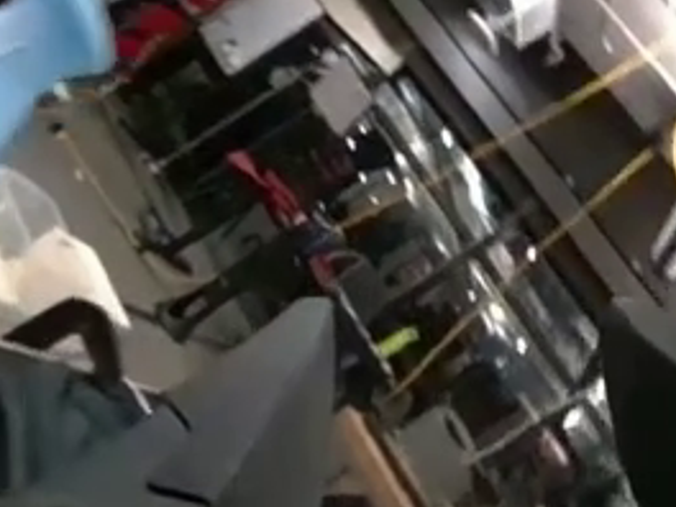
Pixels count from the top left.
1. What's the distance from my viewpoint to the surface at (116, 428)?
65.2 centimeters.
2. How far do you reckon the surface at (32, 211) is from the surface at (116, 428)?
278.3 centimeters.
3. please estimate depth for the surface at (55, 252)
322.5 centimeters.
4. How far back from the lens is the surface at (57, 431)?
50.9 centimeters.
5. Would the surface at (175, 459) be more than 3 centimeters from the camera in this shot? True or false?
True.
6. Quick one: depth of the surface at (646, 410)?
9.1 centimeters.
